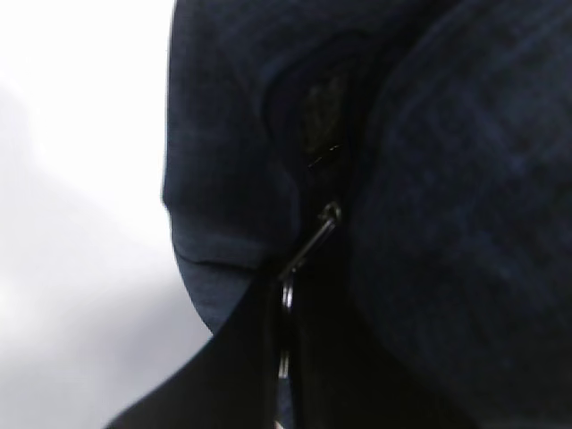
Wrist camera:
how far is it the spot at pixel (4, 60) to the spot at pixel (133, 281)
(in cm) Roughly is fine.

It's about 18 centimetres.

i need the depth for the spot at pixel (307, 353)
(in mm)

Close to 75 millimetres.

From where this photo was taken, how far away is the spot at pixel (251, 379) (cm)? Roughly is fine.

About 7 centimetres from the camera.

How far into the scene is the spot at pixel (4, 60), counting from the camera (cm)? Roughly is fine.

29 centimetres.

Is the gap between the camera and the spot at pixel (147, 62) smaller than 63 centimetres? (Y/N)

Y.

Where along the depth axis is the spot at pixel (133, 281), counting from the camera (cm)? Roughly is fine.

It's about 22 centimetres away.

